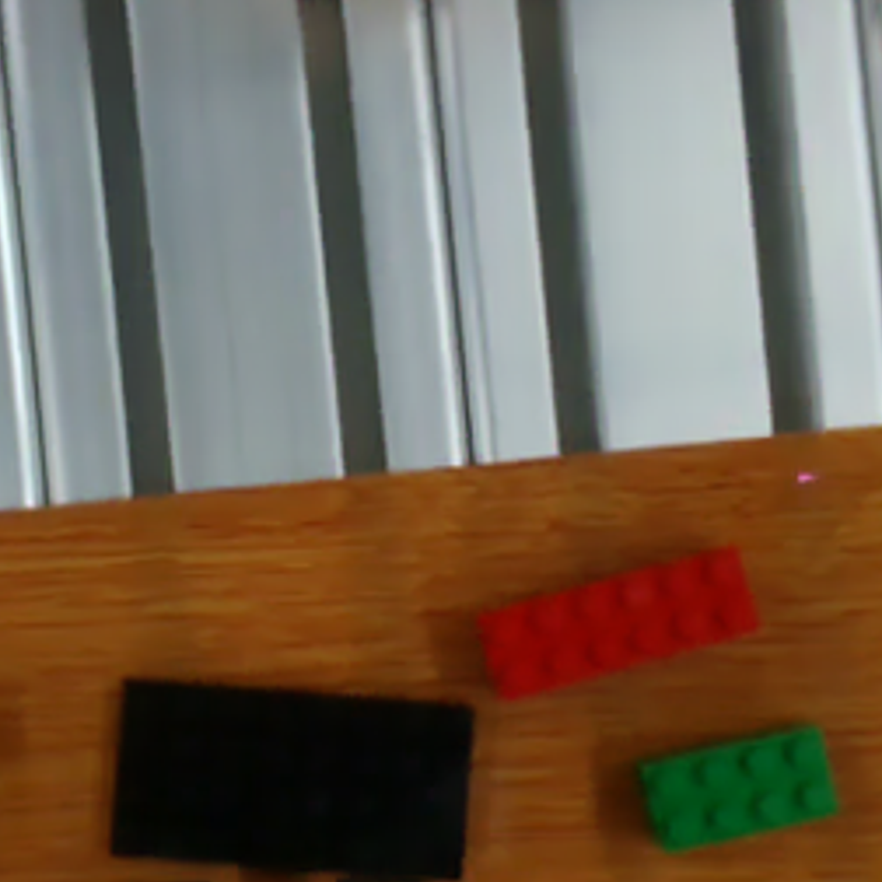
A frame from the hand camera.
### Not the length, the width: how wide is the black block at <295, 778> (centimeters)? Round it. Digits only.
3

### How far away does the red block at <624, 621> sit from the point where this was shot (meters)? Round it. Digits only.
0.28

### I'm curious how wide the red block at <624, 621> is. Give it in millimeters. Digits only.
16

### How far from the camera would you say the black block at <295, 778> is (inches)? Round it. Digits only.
11

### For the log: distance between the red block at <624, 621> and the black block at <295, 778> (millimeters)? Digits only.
65

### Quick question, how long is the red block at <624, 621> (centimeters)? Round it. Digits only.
5

